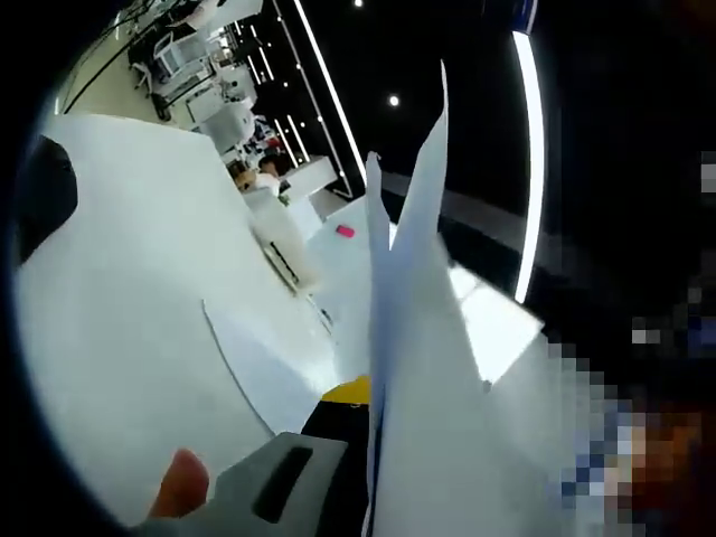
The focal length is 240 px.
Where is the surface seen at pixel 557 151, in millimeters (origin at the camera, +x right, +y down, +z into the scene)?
(1593, -1049, 1448)

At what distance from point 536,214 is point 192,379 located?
2326mm

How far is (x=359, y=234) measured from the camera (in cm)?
146.3

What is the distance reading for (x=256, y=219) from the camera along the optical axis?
31.81 inches

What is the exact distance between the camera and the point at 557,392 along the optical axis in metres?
1.786

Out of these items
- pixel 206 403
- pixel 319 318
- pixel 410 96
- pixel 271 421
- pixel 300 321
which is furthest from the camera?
pixel 410 96

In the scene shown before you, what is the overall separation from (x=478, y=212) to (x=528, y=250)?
965 mm

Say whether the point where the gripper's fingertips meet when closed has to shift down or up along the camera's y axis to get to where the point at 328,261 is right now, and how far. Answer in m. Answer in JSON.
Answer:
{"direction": "up", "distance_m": 0.104}

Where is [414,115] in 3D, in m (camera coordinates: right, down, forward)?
(0.482, -2.038, 2.633)

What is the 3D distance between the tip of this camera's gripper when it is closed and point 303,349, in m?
0.461

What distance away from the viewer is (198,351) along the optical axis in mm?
156

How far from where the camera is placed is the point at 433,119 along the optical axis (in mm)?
2450

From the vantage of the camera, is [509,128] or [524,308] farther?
[524,308]

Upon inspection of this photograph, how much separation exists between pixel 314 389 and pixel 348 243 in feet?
3.694

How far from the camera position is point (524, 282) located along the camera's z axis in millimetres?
2362

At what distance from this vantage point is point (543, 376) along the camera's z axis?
6.648 feet

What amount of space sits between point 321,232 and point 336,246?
150mm

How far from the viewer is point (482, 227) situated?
290.7 cm

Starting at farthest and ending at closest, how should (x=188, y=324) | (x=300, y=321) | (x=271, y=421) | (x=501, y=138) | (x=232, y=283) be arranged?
(x=501, y=138)
(x=300, y=321)
(x=232, y=283)
(x=271, y=421)
(x=188, y=324)

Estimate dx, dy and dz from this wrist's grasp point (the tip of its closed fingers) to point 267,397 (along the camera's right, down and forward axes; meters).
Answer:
(-0.125, 0.098, 0.100)

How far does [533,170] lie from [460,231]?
182.6cm

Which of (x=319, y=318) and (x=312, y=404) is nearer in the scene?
(x=312, y=404)

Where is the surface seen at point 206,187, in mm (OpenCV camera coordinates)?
(-403, -194, 423)

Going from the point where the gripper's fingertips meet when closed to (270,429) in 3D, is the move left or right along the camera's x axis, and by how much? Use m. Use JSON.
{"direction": "left", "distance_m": 0.106}

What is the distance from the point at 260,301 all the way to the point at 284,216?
17.30 inches

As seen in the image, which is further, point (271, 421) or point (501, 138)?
point (501, 138)

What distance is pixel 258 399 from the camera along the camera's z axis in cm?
20.2
